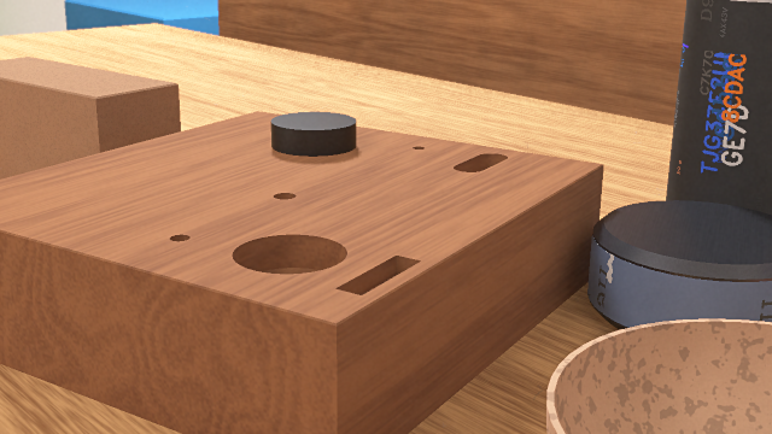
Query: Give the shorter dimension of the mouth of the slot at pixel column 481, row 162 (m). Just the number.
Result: 0.013
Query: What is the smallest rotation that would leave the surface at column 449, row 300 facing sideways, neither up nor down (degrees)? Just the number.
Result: 0
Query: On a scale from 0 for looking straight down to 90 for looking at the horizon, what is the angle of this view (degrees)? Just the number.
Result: 72
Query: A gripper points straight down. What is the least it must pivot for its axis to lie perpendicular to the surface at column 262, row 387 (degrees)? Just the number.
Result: 90
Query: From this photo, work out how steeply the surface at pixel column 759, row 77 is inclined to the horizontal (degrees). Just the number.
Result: 90
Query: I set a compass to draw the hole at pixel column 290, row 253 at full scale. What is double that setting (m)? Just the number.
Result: 0.036
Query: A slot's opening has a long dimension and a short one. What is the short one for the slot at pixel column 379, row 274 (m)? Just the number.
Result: 0.009
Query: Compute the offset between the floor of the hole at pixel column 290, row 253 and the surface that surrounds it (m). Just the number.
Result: 0.012
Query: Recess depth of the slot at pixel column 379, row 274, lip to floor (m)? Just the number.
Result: 0.007
